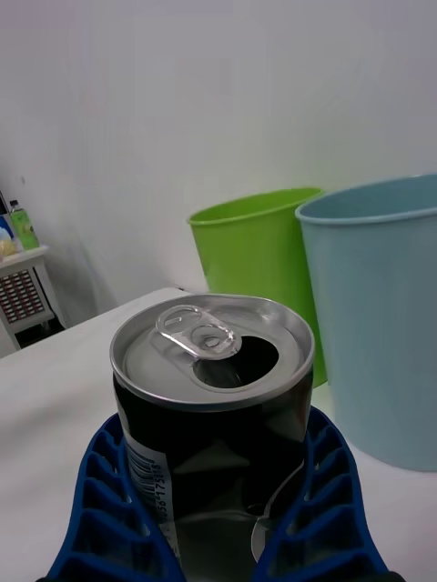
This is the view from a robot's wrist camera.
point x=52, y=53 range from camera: 36 inches
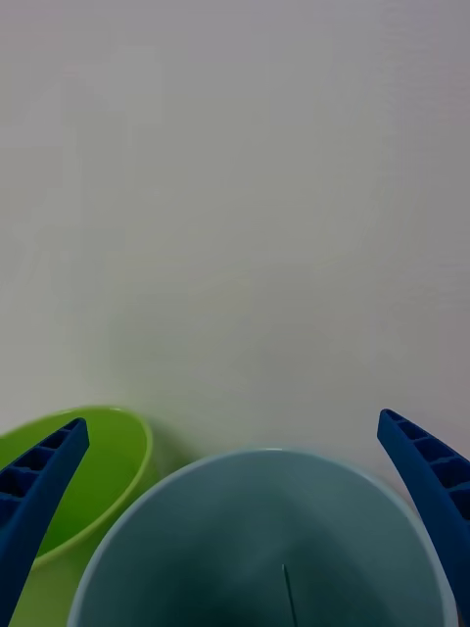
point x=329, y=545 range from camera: 9 inches
